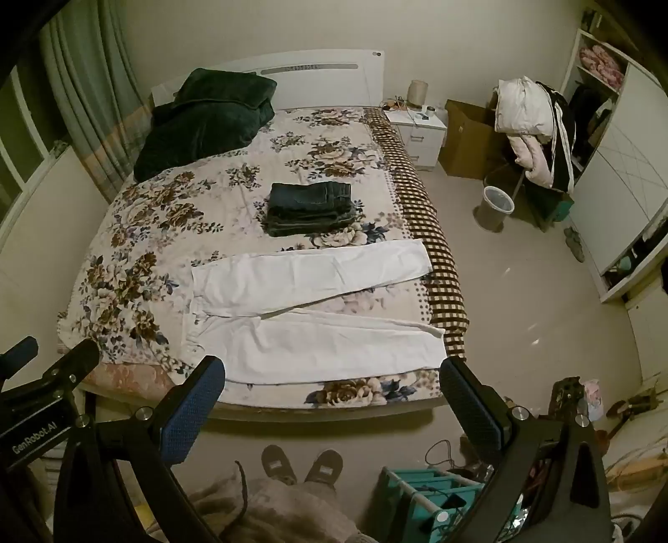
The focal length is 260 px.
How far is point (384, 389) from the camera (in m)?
0.699
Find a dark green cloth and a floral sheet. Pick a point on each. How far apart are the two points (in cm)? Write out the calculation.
Dark green cloth: pixel (318, 208), depth ≈ 86.2 cm
Floral sheet: pixel (200, 211), depth ≈ 100.4 cm
Difference across the image ≈ 55.0 cm
Depth difference = 100.4 - 86.2 = 14.2 cm
Total distance = √(difference across the image² + depth difference²) = √(55.0² + 14.2²) = 56.8 cm
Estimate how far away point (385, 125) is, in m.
1.416
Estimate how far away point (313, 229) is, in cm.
92.3
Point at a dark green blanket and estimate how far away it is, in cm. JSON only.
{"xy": [216, 114], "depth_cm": 112.2}
